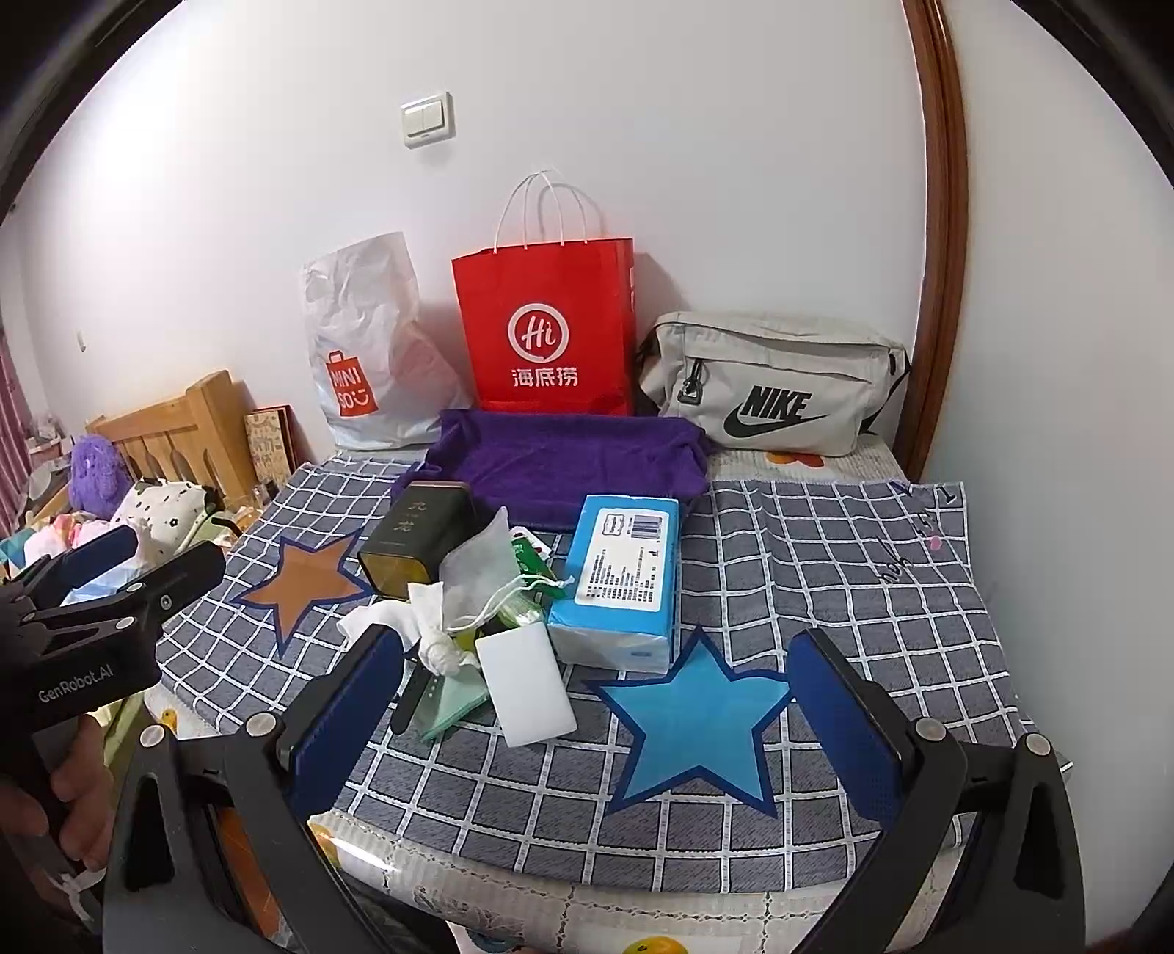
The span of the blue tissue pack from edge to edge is 7.8 centimetres.
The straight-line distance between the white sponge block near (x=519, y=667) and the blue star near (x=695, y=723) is 13.3 centimetres.
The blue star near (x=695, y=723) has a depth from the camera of 29.3 centimetres.
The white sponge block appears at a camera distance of 29.1 centimetres.
